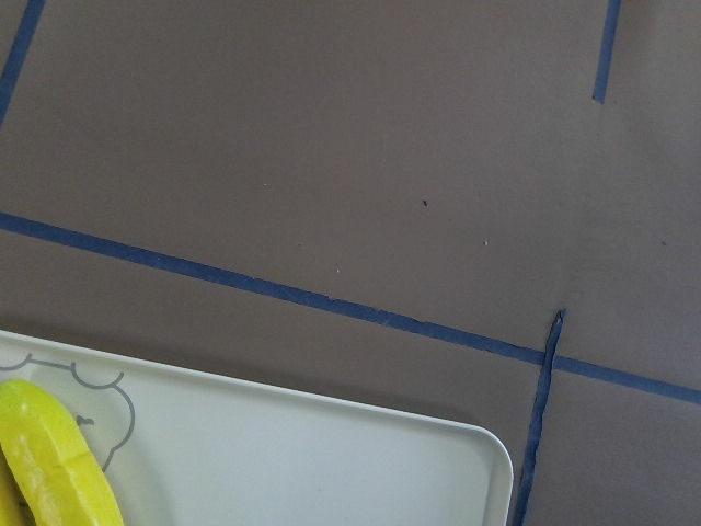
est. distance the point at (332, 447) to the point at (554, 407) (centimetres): 16
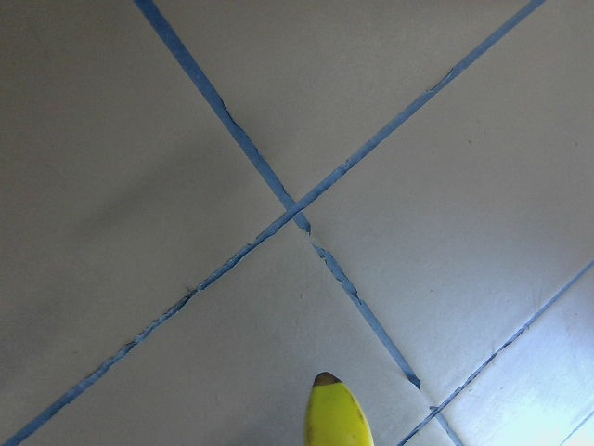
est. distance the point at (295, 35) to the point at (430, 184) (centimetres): 20
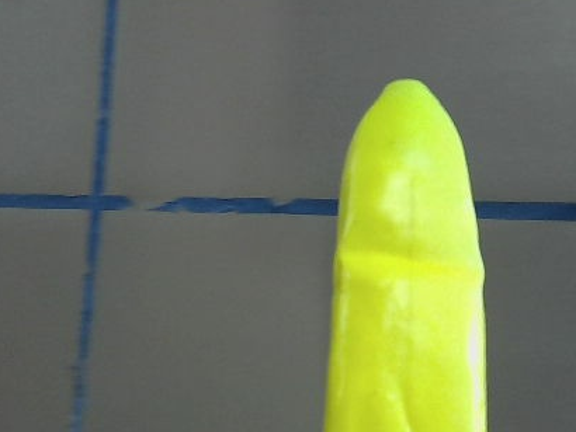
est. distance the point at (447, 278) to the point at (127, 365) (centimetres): 33
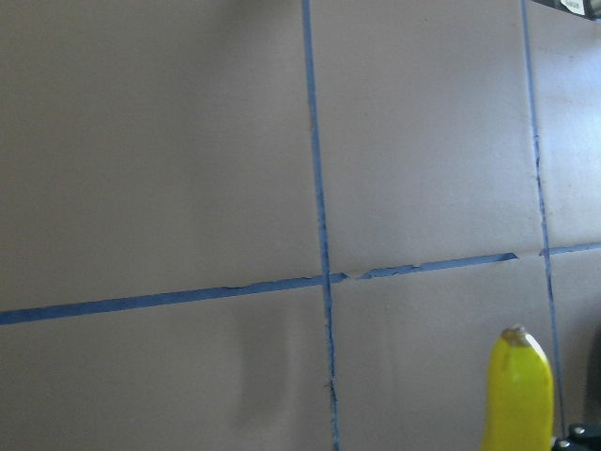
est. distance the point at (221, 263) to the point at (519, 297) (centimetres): 44
